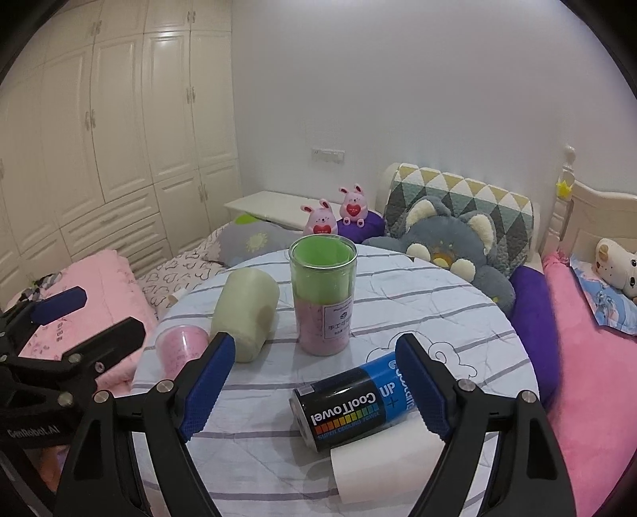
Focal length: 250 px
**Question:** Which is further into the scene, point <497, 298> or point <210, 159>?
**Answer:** I'd go with point <210, 159>.

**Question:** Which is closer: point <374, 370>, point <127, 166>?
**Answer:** I'd say point <374, 370>.

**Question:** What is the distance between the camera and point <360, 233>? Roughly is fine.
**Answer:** 0.92 m from the camera.

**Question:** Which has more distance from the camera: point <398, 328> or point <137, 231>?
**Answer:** Point <137, 231> lies farther out.

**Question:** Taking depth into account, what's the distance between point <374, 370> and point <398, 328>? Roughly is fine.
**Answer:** I'd say 0.13 m.

